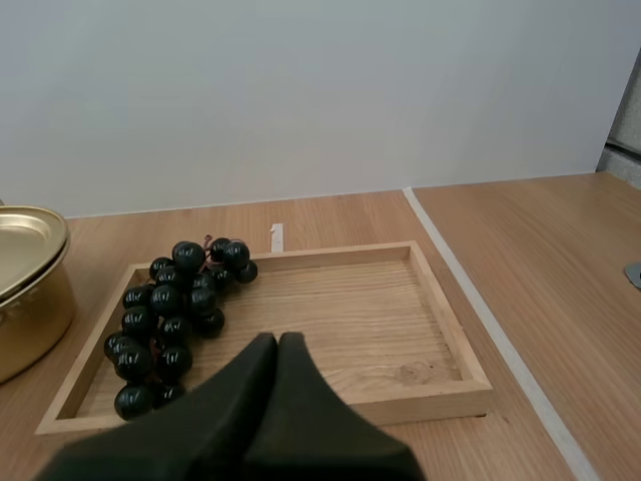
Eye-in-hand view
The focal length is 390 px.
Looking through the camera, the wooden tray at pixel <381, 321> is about 296 mm away.
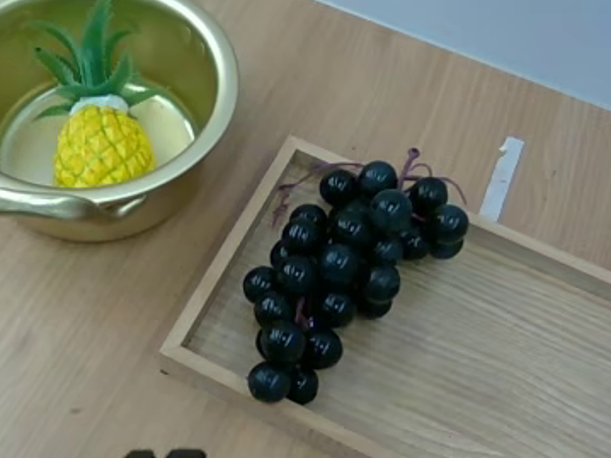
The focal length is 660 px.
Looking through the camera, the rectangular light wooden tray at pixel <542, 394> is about 355 mm away.
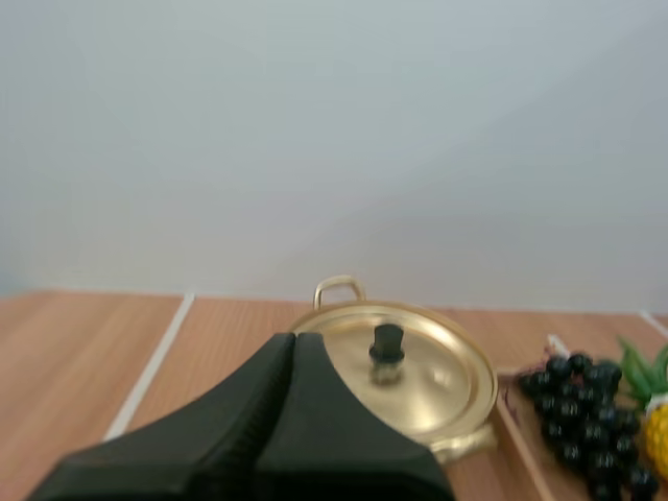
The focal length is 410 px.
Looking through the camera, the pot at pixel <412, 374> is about 305 mm away.
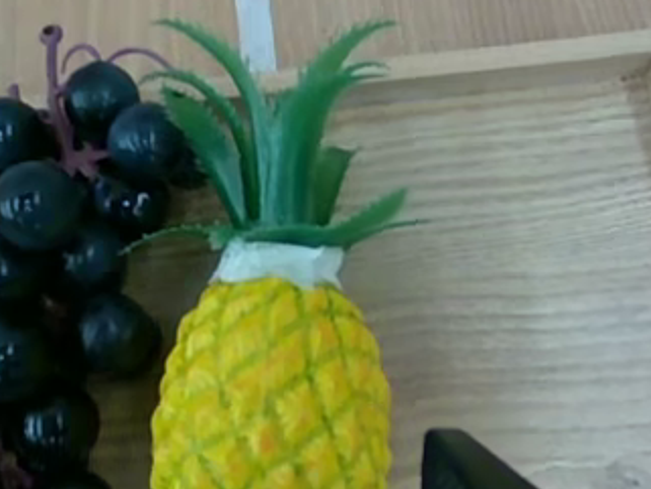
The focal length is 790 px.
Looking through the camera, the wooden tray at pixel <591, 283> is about 235 mm away.
